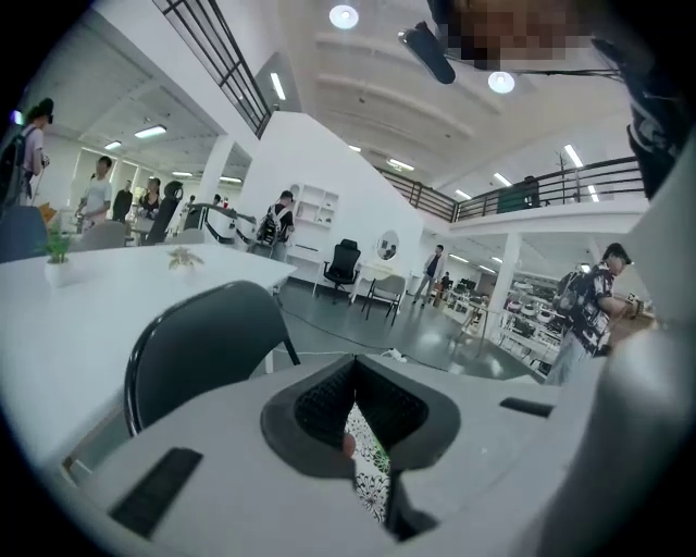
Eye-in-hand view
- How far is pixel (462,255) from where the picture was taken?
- By my estimate, pixel (462,255) is 5.44 m from the camera.
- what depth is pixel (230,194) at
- Looking through the camera, pixel (230,194) is about 4.28 m away.
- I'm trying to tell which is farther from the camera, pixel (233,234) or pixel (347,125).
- Between pixel (233,234) and pixel (347,125), the object deeper in the scene is pixel (347,125).
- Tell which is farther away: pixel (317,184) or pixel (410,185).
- Seen from the camera, of pixel (317,184) and pixel (410,185) the further one is pixel (410,185).
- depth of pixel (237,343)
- Pixel (237,343) is at a depth of 0.23 m.
